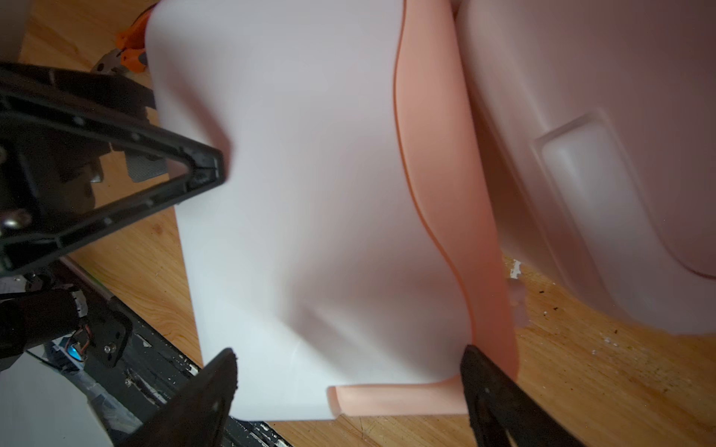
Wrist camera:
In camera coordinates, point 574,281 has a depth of 0.107 m.
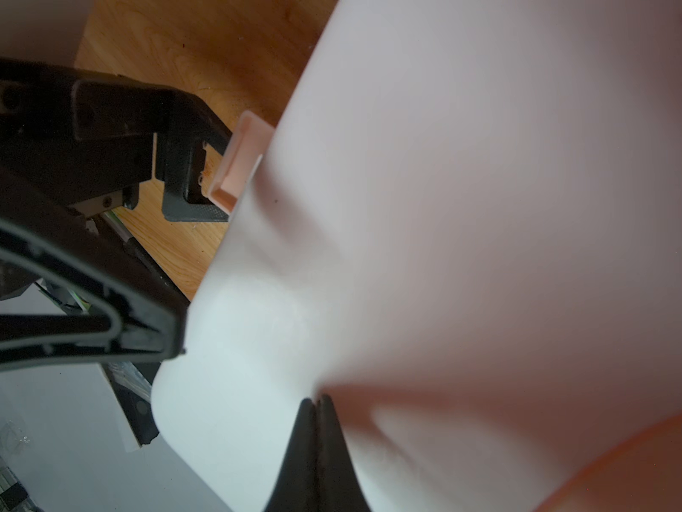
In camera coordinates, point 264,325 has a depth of 0.091 m.
